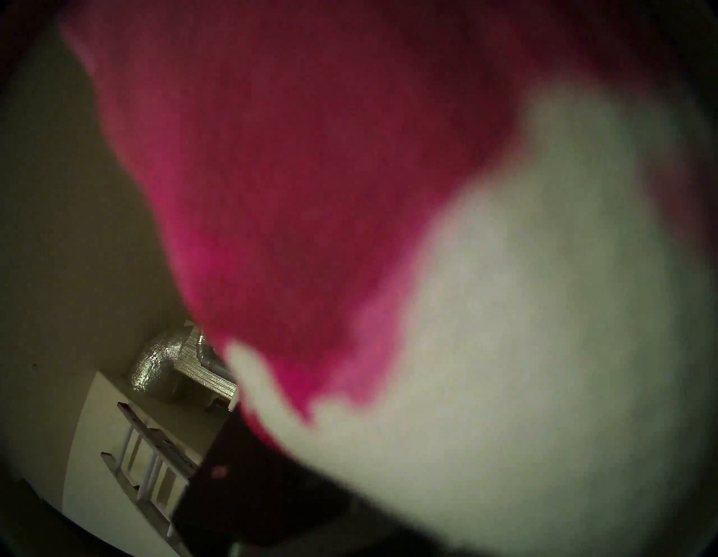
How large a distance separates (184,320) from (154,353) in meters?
0.493

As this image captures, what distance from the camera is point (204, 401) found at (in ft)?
6.681

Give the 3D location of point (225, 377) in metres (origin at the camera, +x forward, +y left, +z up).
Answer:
(1.511, 0.767, -0.584)

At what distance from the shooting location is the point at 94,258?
145.0cm

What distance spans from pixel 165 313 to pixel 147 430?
41.73 inches

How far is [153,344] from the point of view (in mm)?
1815

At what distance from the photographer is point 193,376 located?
163.7cm

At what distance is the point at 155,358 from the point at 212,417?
1.990 feet

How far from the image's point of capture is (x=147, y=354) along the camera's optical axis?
1.773 m

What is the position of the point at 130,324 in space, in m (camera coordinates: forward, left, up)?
(1.771, 1.656, -0.348)

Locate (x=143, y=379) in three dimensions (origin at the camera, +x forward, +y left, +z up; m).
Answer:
(1.681, 1.490, -0.714)

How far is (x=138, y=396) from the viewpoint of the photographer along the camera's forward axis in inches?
60.76

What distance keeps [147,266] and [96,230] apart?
0.463 meters

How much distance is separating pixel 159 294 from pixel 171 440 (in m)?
1.155

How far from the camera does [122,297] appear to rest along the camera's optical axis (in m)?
1.684

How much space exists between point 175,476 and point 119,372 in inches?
41.01

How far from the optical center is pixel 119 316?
168.2 cm

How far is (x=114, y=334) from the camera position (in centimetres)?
165.6
